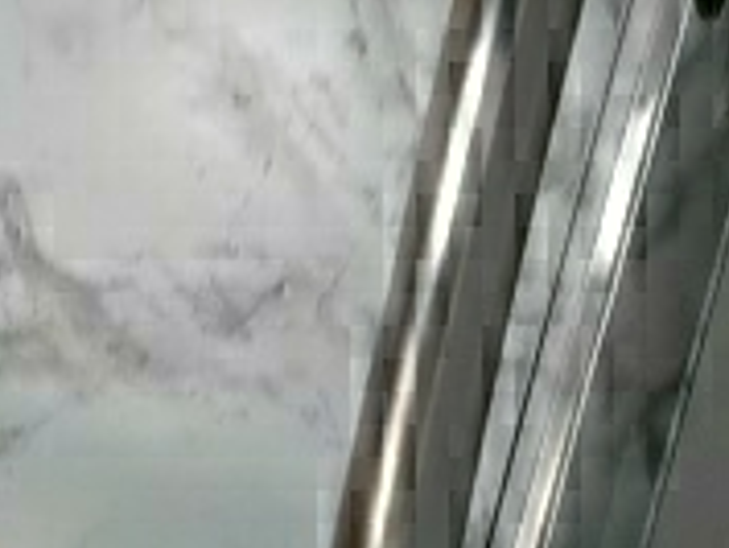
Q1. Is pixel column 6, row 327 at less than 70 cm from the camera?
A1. Yep

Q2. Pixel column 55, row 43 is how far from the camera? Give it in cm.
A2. Pixel column 55, row 43 sits about 40.3 cm away.

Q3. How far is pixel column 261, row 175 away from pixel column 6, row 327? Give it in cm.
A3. Straight line: 9.4 cm.

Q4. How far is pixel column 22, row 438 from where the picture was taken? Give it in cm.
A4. That's 42.1 cm.

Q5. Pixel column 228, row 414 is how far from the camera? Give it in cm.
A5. Maybe 41.1 cm.

